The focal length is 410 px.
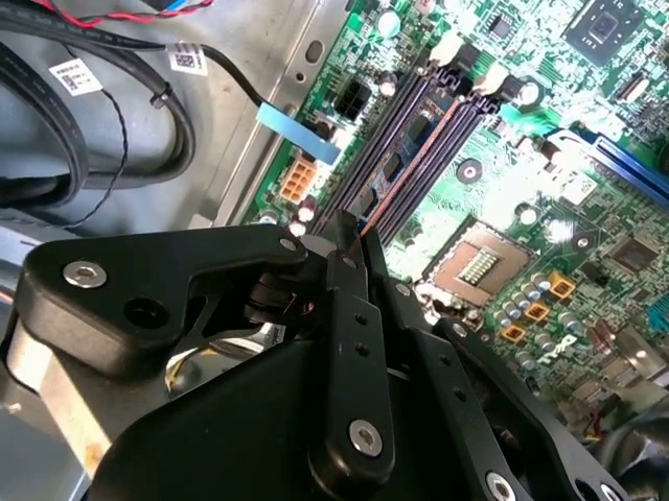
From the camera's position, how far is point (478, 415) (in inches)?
3.07

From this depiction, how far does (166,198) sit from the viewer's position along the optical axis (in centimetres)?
21.0

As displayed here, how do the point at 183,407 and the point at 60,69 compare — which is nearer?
the point at 183,407

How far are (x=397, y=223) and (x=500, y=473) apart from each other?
0.14 metres

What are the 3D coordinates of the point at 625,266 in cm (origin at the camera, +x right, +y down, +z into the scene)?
(15.5, 0.9, 21.7)

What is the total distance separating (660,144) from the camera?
0.605 ft

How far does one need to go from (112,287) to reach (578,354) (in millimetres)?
270

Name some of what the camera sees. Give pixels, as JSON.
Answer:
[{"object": "ram", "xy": [413, 164]}]

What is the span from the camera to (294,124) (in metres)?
0.16

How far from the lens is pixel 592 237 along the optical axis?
209 millimetres

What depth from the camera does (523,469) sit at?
0.09 m

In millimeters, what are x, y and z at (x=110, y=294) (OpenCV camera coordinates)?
(-36, 7, 67)

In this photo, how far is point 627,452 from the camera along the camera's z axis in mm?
205

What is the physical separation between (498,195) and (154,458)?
18.4cm

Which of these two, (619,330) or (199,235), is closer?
(199,235)

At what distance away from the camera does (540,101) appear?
17.4 cm

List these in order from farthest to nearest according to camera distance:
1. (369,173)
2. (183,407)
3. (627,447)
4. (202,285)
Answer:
(627,447)
(369,173)
(202,285)
(183,407)

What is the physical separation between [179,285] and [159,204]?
0.15 meters
